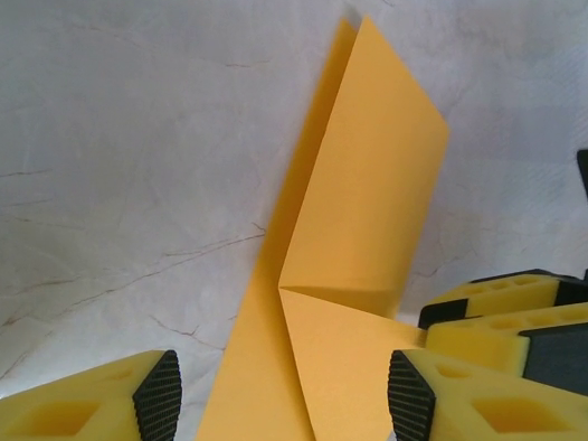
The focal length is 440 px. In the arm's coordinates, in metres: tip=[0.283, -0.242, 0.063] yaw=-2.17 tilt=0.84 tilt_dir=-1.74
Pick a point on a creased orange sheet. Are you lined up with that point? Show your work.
Creased orange sheet: pixel (297, 403)
Going straight down, the gripper lands at: (169, 315)
Error right in the image ≈ 0.053 m
Error up in the image ≈ -0.051 m
Image right, in the arm's axes = (cos(yaw), sin(yaw)) = (cos(-2.17), sin(-2.17)) = (-0.564, -0.826)
Image up, in the arm's axes = (-sin(yaw), cos(yaw)) = (0.826, -0.564)
Move = error right × image right + error up × image up = 0.053 × (-0.564, -0.826) + (-0.051) × (0.826, -0.564) = (-0.072, -0.015) m
Goal = tip + move = (0.283, -0.242) + (-0.072, -0.015) = (0.211, -0.257) m
Length of the move = √((-0.072)² + (-0.015)²) = 0.074 m
Lined up (within 0.02 m)? 0.074 ≥ 0.02, so no
